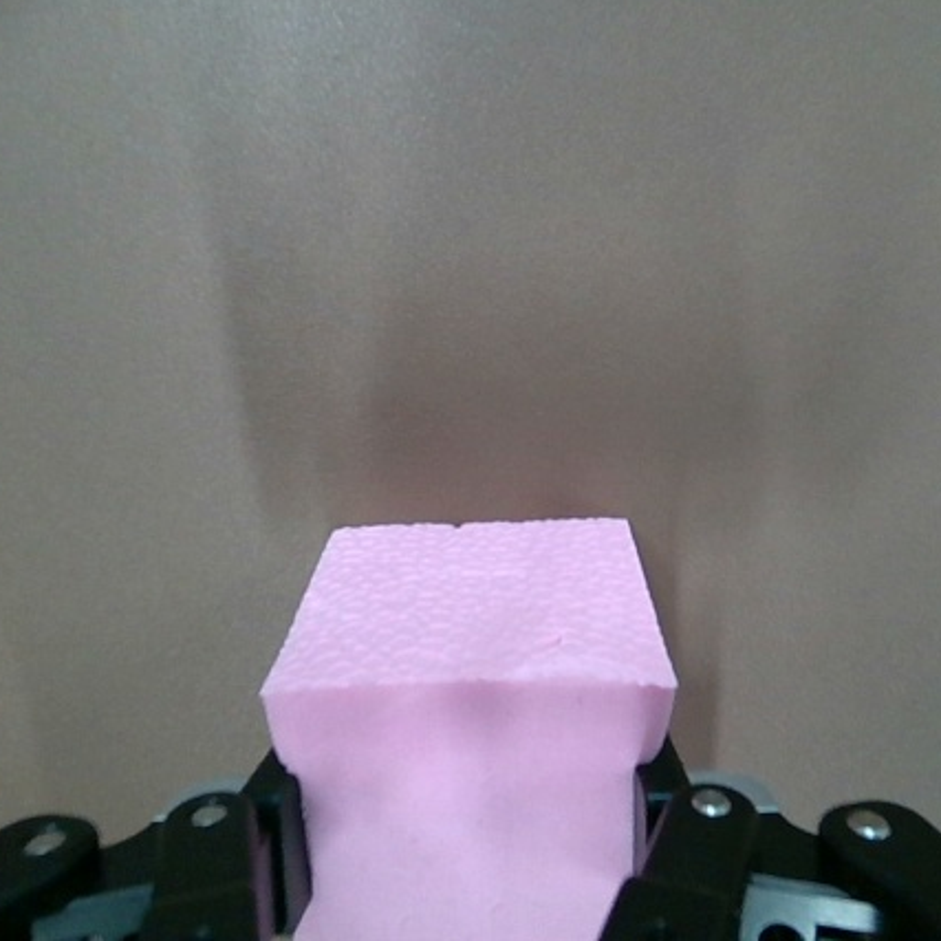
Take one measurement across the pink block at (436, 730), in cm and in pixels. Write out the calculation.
Real size ≈ 5.6 cm
Endpoints: (272, 730), (664, 730)
Apparent size = 664 - 272 = 392 px
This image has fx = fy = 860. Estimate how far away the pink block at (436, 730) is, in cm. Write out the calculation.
Depth = focal length * real size / apparent size = 860 * 5.6 / 392 = 12.3 cm
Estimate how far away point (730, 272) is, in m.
0.17
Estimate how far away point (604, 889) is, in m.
0.13
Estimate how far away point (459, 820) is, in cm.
12.6
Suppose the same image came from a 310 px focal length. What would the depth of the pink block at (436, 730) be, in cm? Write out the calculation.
Depth = focal length * real size / apparent size = 310 * 5.6 / 392 = 4.4 cm
